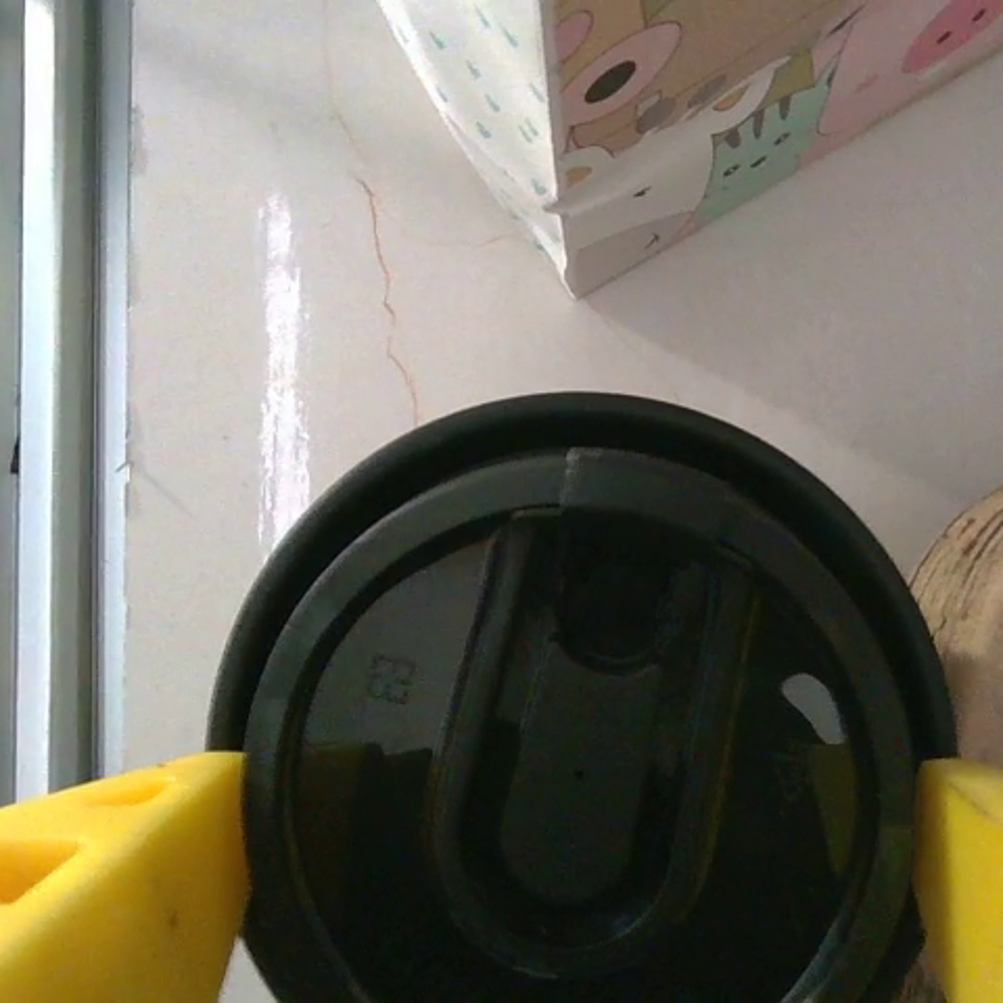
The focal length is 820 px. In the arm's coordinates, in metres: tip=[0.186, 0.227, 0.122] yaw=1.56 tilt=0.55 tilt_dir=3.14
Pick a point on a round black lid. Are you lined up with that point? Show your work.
Round black lid: at (584, 698)
Going straight down, the gripper lands at: (584, 795)
Offset right in the picture ≈ 0.000 m
Offset up in the picture ≈ 0.013 m
Picture right, in the arm's axes = (cos(yaw), sin(yaw)) = (cos(1.56), sin(1.56)) = (0.011, 1.000)
Picture up, in the arm's axes = (-sin(yaw), cos(yaw)) = (-1.000, 0.011)
Move = offset right · picture right + offset up · picture up = 0.000 · (0.011, 1.000) + 0.013 · (-1.000, 0.011) = (-0.013, 0.000) m
Target = tip + move = (0.186, 0.227) + (-0.013, 0.000) = (0.173, 0.227) m
Distance to move = √((-0.013)² + 0.000²) = 0.013 m
Lined up (within 0.02 m)? 0.013 < 0.02, so yes
